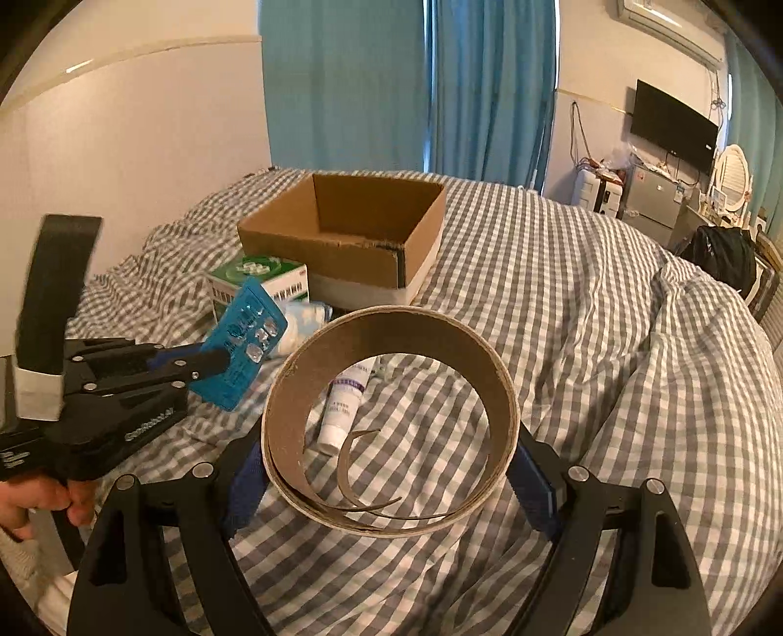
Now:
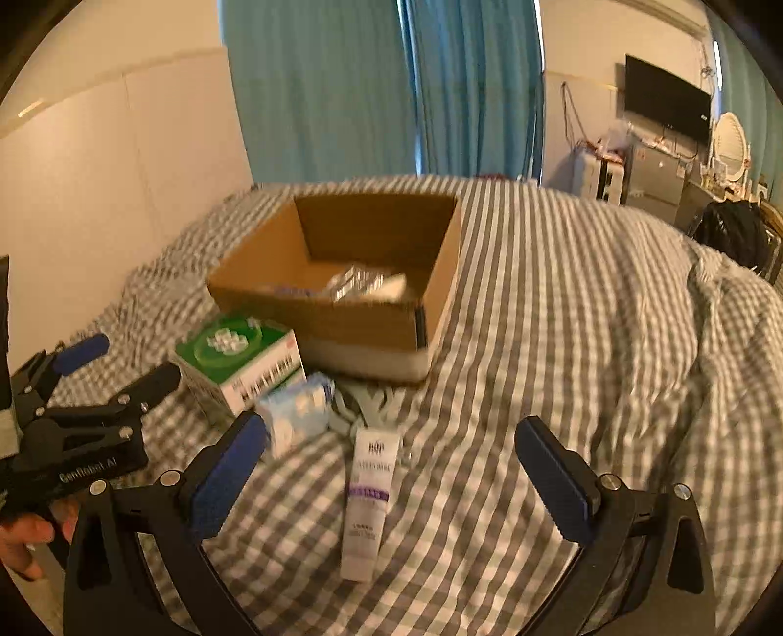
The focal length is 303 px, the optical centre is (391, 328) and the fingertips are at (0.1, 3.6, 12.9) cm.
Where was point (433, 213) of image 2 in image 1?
[421, 194]
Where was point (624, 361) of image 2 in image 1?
[571, 323]
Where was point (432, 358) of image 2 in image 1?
[410, 303]
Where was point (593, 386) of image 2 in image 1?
[542, 339]
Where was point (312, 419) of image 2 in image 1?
[313, 326]
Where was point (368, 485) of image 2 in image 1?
[349, 378]
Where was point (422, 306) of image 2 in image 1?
[403, 249]
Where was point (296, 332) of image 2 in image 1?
[307, 266]
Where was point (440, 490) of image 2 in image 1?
[405, 394]
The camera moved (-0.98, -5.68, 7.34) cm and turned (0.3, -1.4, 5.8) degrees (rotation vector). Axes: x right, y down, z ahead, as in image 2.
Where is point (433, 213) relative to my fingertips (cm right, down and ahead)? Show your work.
Match in image 1: (421, 194)
Lens distortion: too large to triangulate
Estimated depth: about 33.1 cm
Right of the camera: about 4.9 cm
Down from the camera: about -13.4 cm
From the fingertips = (right, down, depth) - fingertips = (4.9, -13.4, 33.1) - (0.1, 3.6, 12.9) = (4.8, -17.0, 20.2) cm
Between the fingers? no
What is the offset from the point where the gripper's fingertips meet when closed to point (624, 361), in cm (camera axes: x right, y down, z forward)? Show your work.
Match in image 1: (571, 323)
Lens distortion: too large to triangulate
Estimated depth: about 22.8 cm
Right of the camera: about 22.6 cm
Down from the camera: about 3.2 cm
From the fingertips = (right, down, depth) - fingertips = (22.6, 3.2, 22.8) - (0.1, 3.6, 12.9) = (22.5, -0.4, 9.9) cm
Between the fingers? no
